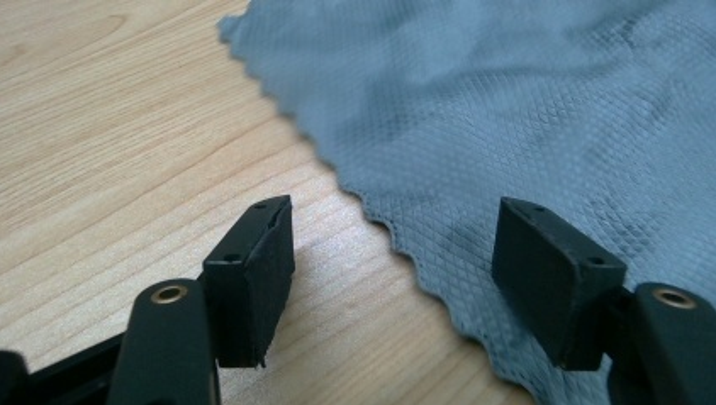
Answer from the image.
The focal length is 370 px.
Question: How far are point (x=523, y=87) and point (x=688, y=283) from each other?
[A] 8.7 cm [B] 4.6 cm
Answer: A

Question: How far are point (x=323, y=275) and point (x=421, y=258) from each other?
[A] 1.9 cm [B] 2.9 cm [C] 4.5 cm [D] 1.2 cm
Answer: B

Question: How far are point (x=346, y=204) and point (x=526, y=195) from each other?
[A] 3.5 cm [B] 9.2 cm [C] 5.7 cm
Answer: C

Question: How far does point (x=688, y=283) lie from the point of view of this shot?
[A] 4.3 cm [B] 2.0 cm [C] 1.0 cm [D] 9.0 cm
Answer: D

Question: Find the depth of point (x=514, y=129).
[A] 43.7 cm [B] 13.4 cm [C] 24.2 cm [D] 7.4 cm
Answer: B

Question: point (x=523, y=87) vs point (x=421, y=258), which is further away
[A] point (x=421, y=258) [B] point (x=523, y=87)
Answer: B

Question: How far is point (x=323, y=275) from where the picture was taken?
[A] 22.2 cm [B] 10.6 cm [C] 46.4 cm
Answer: B

